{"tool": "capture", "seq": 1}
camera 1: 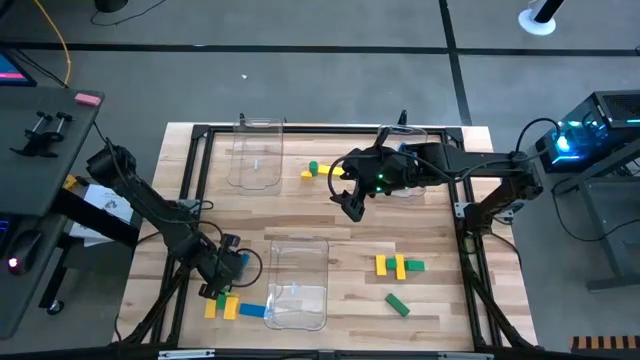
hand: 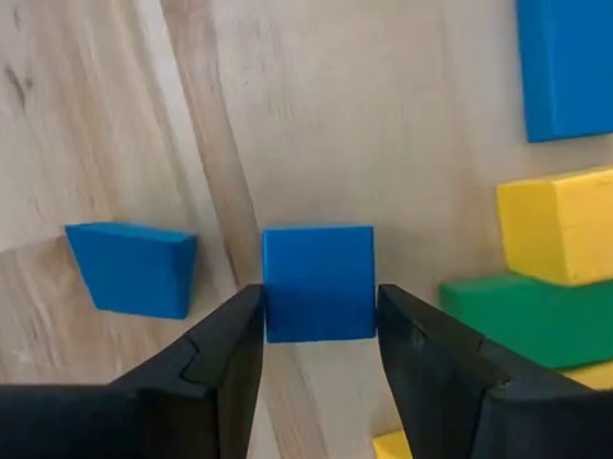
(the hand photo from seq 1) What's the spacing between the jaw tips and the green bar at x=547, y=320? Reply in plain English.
Around 0.071 m, I'd say.
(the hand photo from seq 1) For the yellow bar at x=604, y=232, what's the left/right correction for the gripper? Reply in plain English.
Roughly 0.077 m to the right for the yellow bar at x=604, y=232.
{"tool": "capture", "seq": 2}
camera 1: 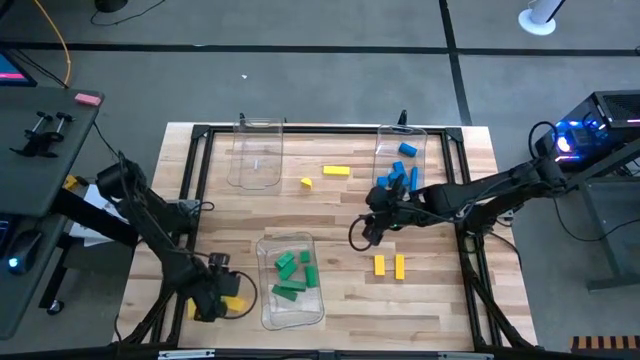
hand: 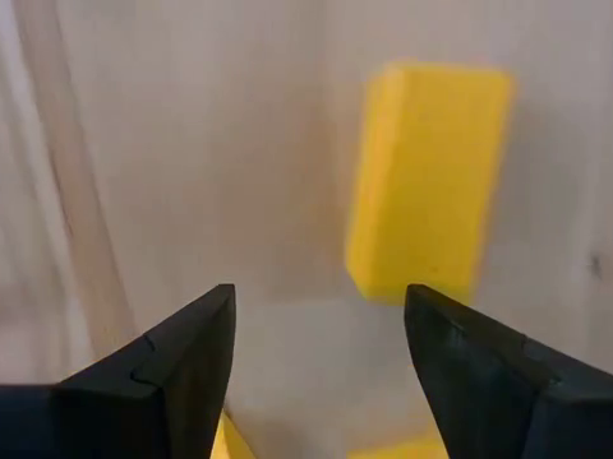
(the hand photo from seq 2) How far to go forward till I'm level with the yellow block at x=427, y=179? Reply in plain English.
About 0.005 m, forward only.
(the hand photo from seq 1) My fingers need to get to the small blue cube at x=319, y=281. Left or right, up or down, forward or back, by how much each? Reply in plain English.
Should be 0.002 m to the left, 0.007 m up and 0.001 m forward.
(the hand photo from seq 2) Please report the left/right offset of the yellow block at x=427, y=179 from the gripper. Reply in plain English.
0.025 m to the right.
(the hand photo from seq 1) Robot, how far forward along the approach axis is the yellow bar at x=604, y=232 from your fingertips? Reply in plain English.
Estimated 0.009 m.
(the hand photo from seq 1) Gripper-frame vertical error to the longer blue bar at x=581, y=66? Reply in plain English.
It's 0.061 m up.
